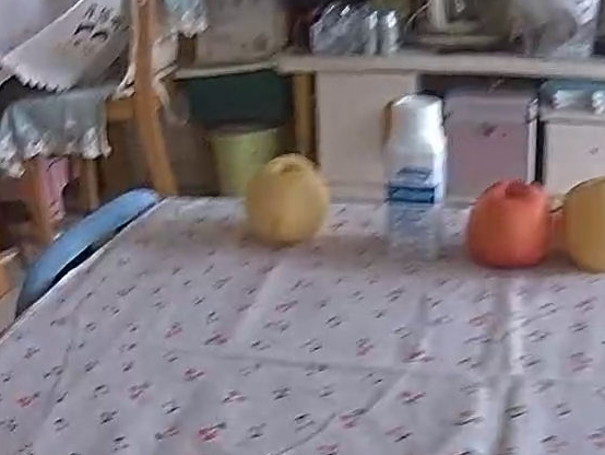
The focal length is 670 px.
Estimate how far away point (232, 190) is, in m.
1.800
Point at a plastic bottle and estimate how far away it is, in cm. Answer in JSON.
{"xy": [416, 175], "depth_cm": 55.8}
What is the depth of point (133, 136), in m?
1.623
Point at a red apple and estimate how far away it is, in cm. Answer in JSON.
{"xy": [511, 224], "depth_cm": 54.5}
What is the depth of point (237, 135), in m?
1.709
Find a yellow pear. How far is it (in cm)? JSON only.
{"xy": [287, 198], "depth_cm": 59.7}
